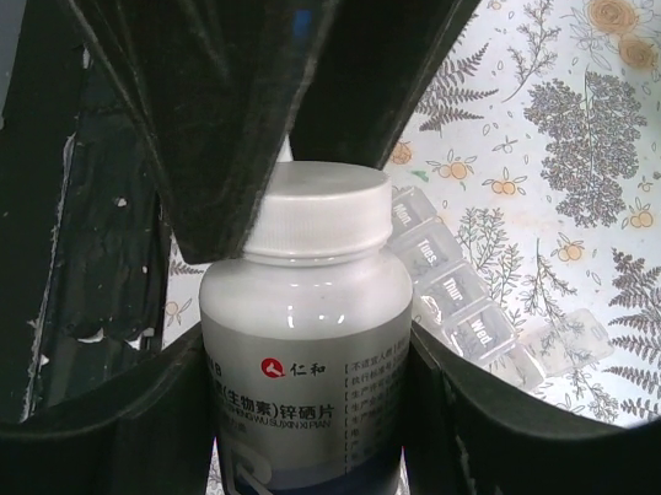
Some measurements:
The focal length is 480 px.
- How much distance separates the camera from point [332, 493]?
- Maybe 108 millimetres.
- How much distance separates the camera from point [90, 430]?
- Maybe 61 millimetres.
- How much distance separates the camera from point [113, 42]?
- Maybe 85 millimetres.
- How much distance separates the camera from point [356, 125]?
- Maybe 120 millimetres.
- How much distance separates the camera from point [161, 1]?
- Maybe 78 millimetres.
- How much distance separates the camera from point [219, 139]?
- Maybe 83 millimetres.
